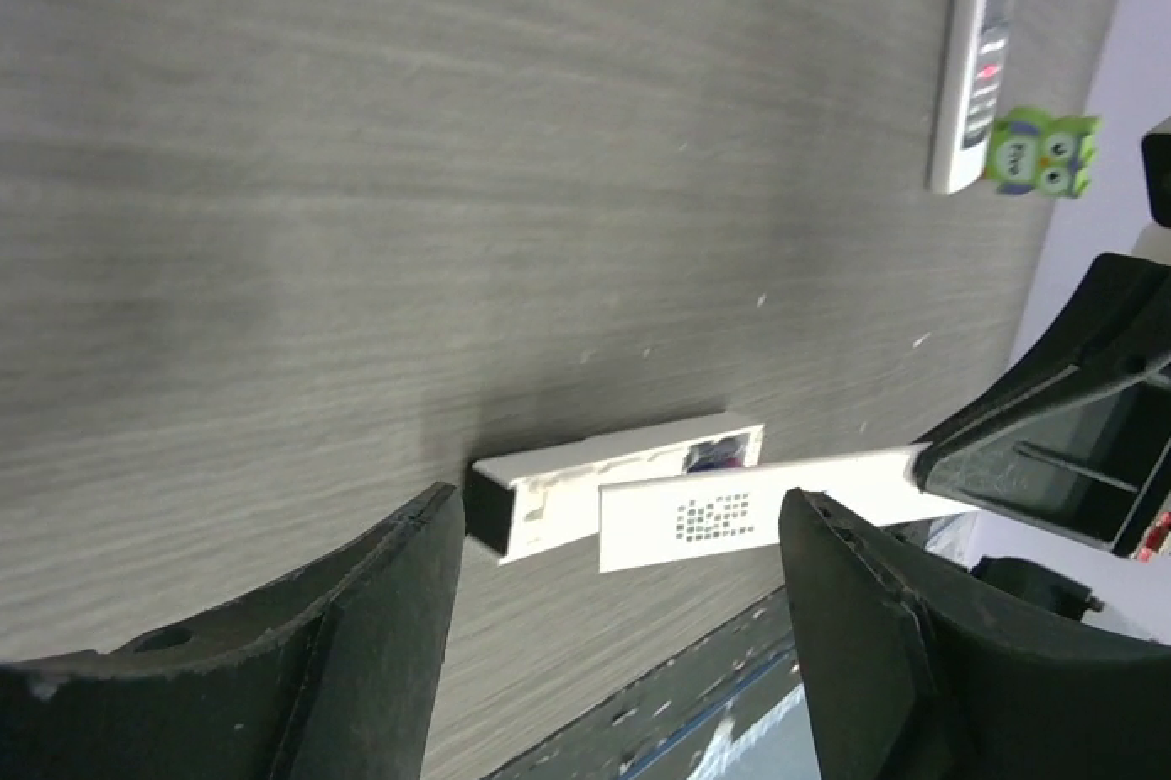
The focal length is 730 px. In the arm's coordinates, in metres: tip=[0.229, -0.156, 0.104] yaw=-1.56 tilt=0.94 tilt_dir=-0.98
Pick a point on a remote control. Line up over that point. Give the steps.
Remote control: pixel (976, 46)
Spot straight below the gripper: (386, 383)
Error right in the picture ~ 0.366 m
Error up in the picture ~ 0.098 m
Picture right, in the arm's axes = (cos(yaw), sin(yaw)) = (cos(-1.56), sin(-1.56)) = (0.011, -1.000)
Picture up, in the arm's axes = (-sin(yaw), cos(yaw)) = (1.000, 0.011)
Move = error right * picture right + error up * picture up = 0.366 * (0.011, -1.000) + 0.098 * (1.000, 0.011) = (0.102, -0.365) m
New position = tip + move = (0.229, -0.156) + (0.102, -0.365) = (0.331, -0.521) m
Length of the move = sqrt(0.102**2 + (-0.365)**2) = 0.379 m
Lined up before moving (within 0.02 m)? 0.379 >= 0.02, so no
